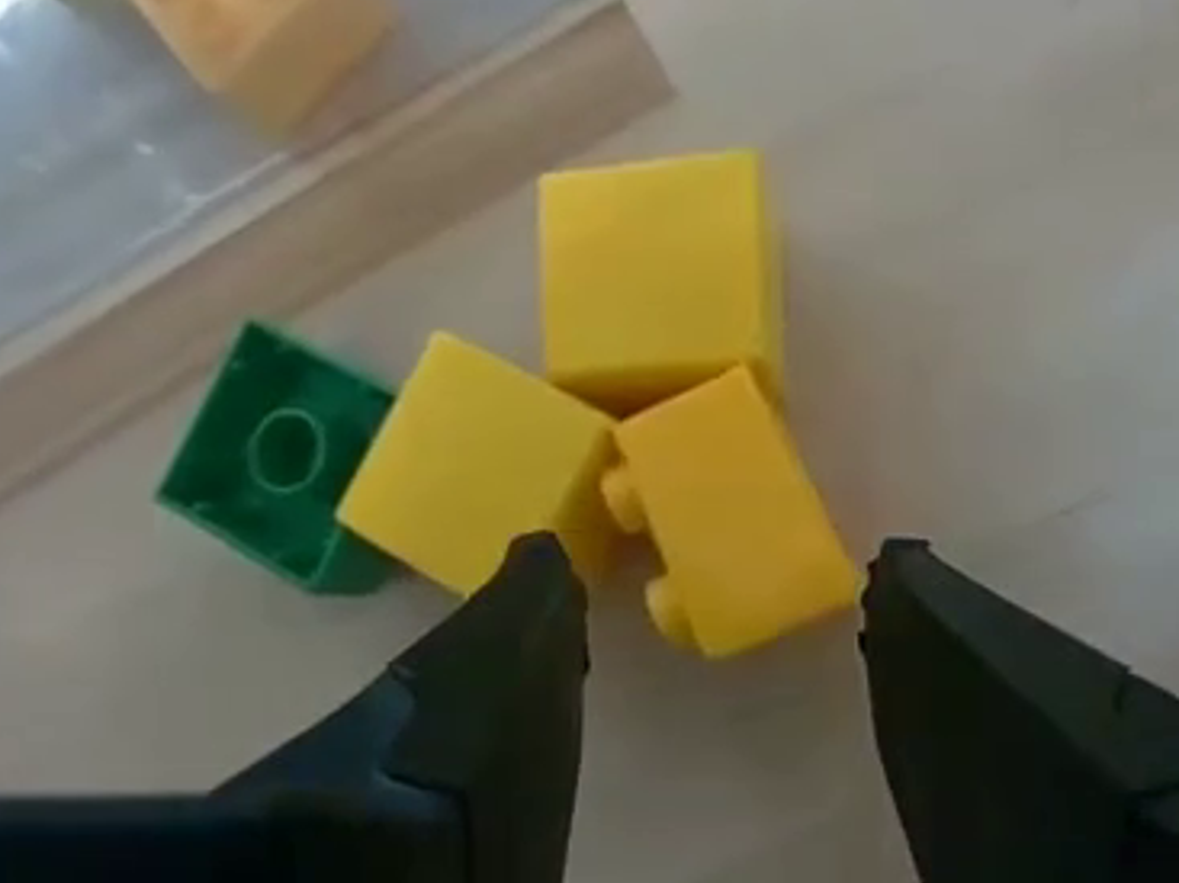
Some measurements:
1. If this photo were flipped top to bottom, would the yellow cube at <711, 489> appear to the left or right of the green block at <290, 412>?
Right.
2. A caption banner slides in from one edge of the photo. From which edge, bottom or top, must it come to cover the yellow block at <656, 229> before the yellow cube at <711, 489>?
Top.
3. False or true: from the camera, it is false that the green block at <290, 412> is left of the yellow cube at <711, 489>?
False.
